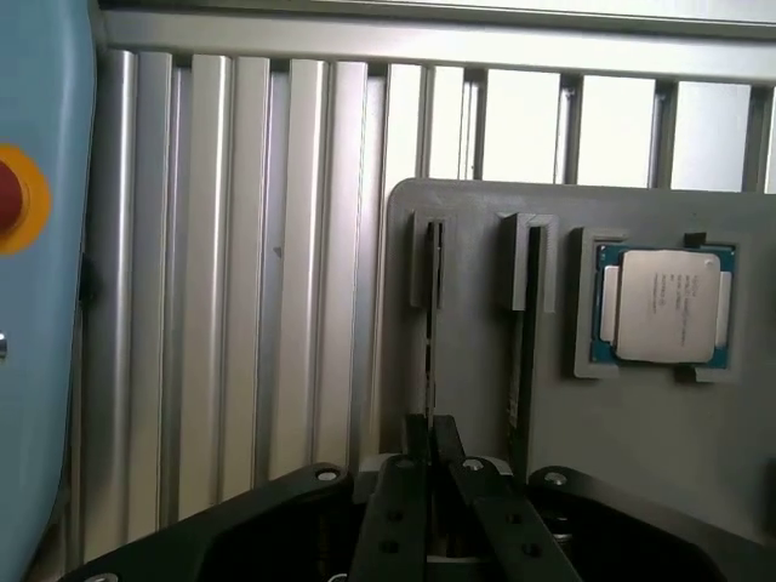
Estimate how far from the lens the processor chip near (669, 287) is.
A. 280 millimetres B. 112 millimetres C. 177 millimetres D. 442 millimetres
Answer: C
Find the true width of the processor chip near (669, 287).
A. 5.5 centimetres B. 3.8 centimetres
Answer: B
